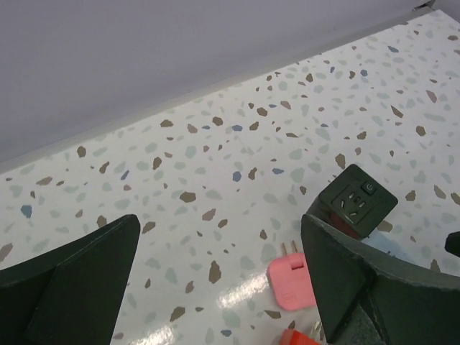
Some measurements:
Query: To bring the black cube socket to the middle of the view, should the image content be dragged right or left?
Result: left
Query: If someone viewed this photo upside down, would the black cube socket look lower than the pink adapter to them?
Result: yes
Query: Suppose the black cube socket stays put and the gripper edges right from the camera's view. Does the gap between them shrink?
Result: yes
Query: If the pink adapter were moved across to the opposite side of the gripper, which way would it go in the image, right or left?
Result: left
